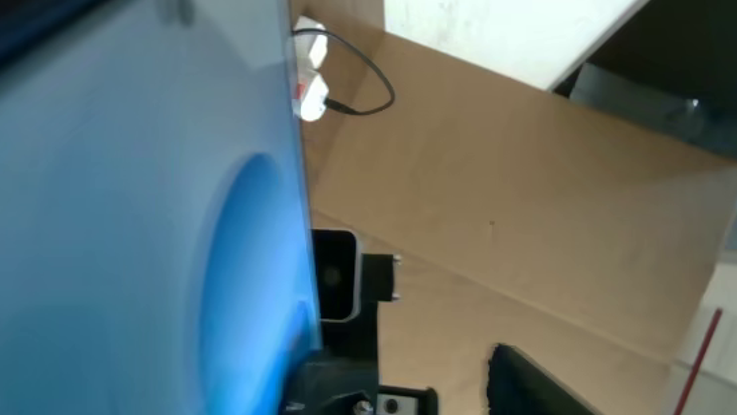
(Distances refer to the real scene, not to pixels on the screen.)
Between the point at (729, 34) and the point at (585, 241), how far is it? approx. 15.7 in
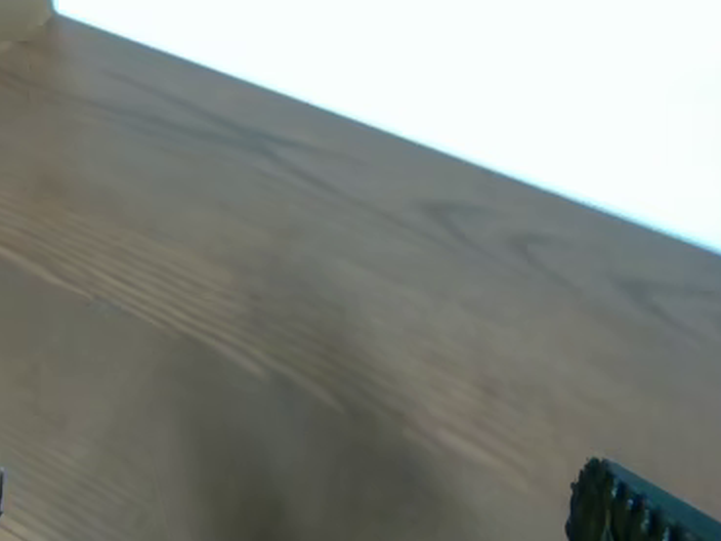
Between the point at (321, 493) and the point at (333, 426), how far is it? approx. 2.0 in
